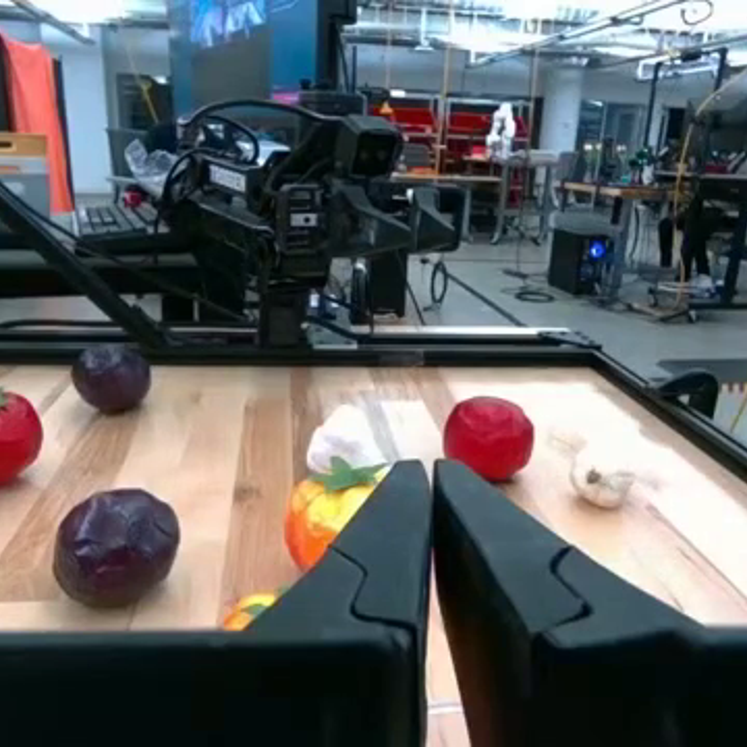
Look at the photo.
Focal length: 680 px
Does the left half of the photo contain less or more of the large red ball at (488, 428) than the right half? Less.
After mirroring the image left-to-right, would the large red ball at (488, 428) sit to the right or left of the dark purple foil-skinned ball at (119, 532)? Left.
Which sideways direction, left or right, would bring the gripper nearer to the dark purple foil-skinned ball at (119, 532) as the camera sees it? Left.
